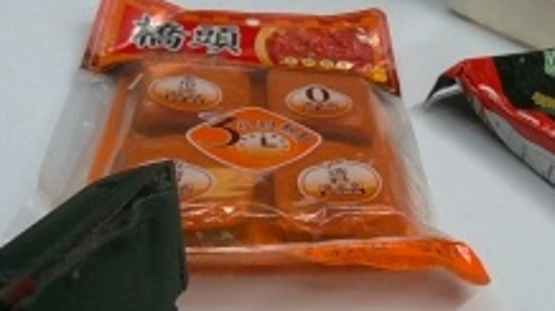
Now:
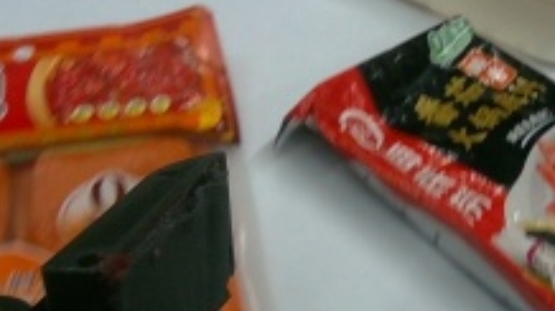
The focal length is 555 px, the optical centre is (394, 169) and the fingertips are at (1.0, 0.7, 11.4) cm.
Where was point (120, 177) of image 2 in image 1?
[324, 89]
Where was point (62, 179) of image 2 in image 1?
[286, 84]
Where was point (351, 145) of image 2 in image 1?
[490, 101]
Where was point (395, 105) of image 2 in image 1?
[517, 92]
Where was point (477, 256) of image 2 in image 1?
out of view
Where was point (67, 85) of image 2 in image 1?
[281, 44]
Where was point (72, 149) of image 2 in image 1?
[290, 72]
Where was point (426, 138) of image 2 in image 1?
[542, 112]
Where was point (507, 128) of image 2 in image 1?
out of view
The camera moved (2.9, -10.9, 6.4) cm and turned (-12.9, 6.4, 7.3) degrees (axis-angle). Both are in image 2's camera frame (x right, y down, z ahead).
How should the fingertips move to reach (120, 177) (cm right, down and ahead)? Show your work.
Match in image 1: (324, 89)
Lens distortion: small
Without the rotation = (324, 89) rotated by (12.9, -6.4, -7.3) degrees = (235, -34)
Shift in y = -34 - 177 = -211 px
Pixels from centre = -34 - 169 = -203 px
Depth = (focal length * move down - pixels from centre * move ahead) / shift = (555 * (-10.9) - (-203) * 6.4) / (-211) = (-6049.5 - (-1299.2)) / (-211) = -4750.3 / (-211) = 22.5 cm
Right of the camera = (x - centre x) * depth / focal length = (120 - 394) * 22.5 / 555 = -11.1 cm
Down from the camera = (y - centre y) * depth / focal length = (177 - 169) * 22.5 / 555 = 0.3 cm
From the fingertips = (right, down, depth) - fingertips = (-11.1, 0.3, 22.5) - (1.0, 0.7, 11.4) = (-12.1, -0.4, 11.1) cm
If I closed now, would that point be between the fingertips? no
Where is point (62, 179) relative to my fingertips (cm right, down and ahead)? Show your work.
Match in image 1: (286, 84)
Lens distortion: small
Without the rotation = (286, 84) rotated by (12.9, -6.4, -7.3) degrees = (192, -35)
Shift in y = -35 - 179 = -214 px
Pixels from centre = -35 - 169 = -204 px
Depth = (focal length * move down - pixels from centre * move ahead) / shift = (555 * (-10.9) - (-204) * 6.4) / (-214) = (-6049.5 - (-1305.6)) / (-214) = -4743.9 / (-214) = 22.2 cm
Right of the camera: about -13.5 cm
Down from the camera: about 0.4 cm
From the fingertips = (right, down, depth) - fingertips = (-13.5, 0.4, 22.2) - (1.0, 0.7, 11.4) = (-14.5, -0.3, 10.8) cm
If I closed now, would that point be between the fingertips? no
